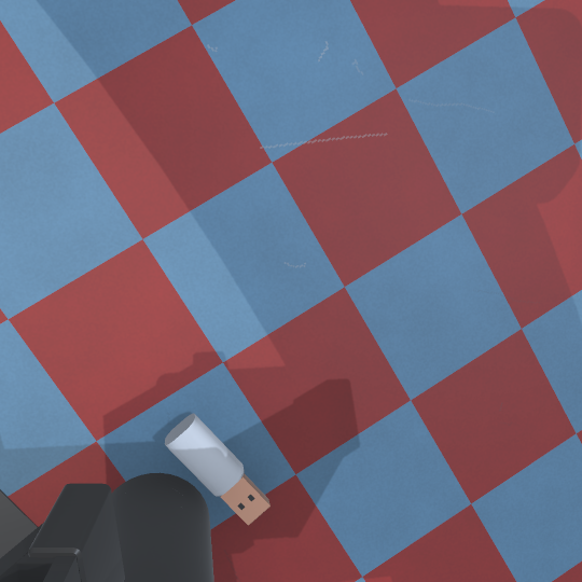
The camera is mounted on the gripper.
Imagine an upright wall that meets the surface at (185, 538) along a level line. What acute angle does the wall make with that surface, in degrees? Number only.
0

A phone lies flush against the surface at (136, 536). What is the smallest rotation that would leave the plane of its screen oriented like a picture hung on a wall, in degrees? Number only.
0

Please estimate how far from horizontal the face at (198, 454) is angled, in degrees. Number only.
0

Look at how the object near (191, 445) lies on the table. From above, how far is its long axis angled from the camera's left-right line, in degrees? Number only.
50

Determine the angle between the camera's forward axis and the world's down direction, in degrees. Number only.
12

